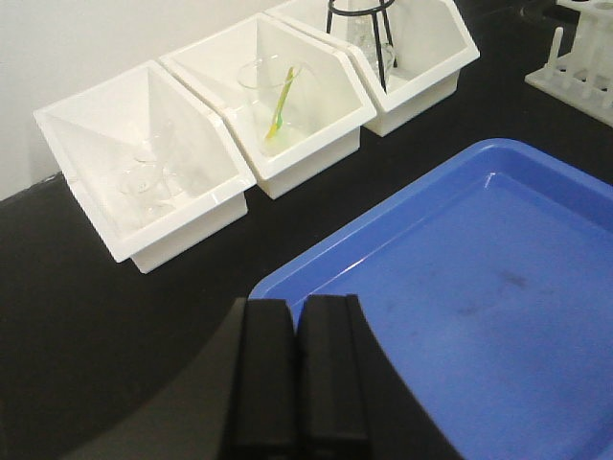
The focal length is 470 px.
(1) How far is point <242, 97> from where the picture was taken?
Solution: 0.659 metres
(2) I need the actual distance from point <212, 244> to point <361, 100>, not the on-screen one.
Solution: 0.225 metres
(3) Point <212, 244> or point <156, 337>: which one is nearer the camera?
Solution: point <156, 337>
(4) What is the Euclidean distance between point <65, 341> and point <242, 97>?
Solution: 0.380 metres
